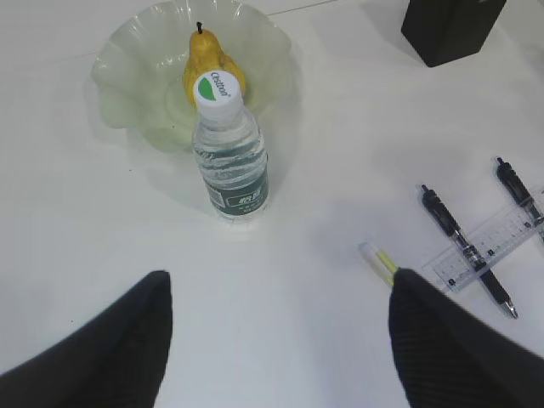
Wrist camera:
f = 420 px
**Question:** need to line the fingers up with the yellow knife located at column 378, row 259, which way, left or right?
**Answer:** right

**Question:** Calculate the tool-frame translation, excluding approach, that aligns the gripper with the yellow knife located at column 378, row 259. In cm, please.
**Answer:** right 9.7, down 13.2

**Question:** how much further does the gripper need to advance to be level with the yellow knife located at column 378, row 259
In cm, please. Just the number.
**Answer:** 24.7

